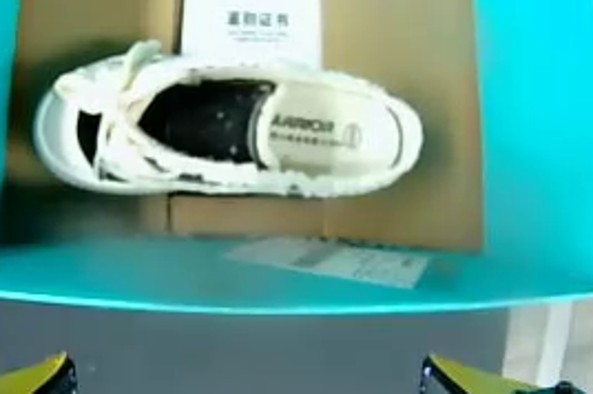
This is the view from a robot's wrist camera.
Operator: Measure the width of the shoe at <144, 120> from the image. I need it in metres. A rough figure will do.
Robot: 0.08m
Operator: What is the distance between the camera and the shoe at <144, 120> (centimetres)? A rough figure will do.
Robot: 28cm
